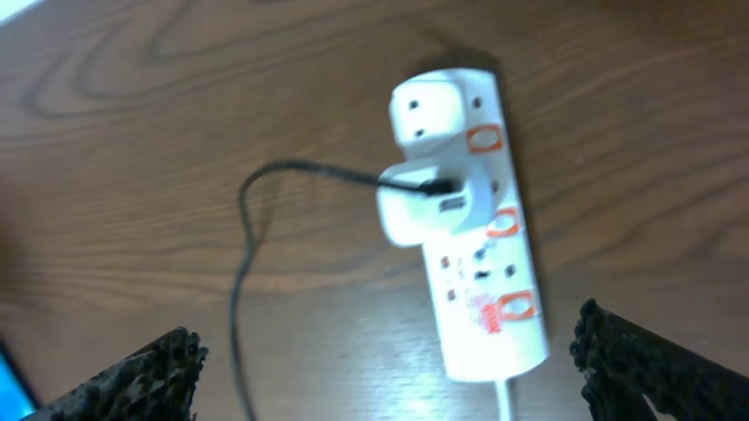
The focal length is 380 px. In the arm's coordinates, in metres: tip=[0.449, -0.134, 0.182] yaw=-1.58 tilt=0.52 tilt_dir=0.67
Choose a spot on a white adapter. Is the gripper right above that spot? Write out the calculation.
White adapter: at (464, 223)
Where the gripper would land: (457, 256)
Offset right in the image ≈ 0.007 m
Offset up in the image ≈ 0.023 m
Image right, in the arm's axes = (cos(yaw), sin(yaw)) = (cos(-1.58), sin(-1.58)) = (-0.009, -1.000)
Image up, in the arm's axes = (-sin(yaw), cos(yaw)) = (1.000, -0.009)
Move = offset right × image right + offset up × image up = 0.007 × (-0.009, -1.000) + 0.023 × (1.000, -0.009) = (0.023, -0.007) m
Target = tip + move = (0.449, -0.134) + (0.023, -0.007) = (0.472, -0.141) m
Length of the move = √(0.023² + (-0.007)²) = 0.024 m
Lined up (within 0.02 m)? 0.024 ≥ 0.02, so no
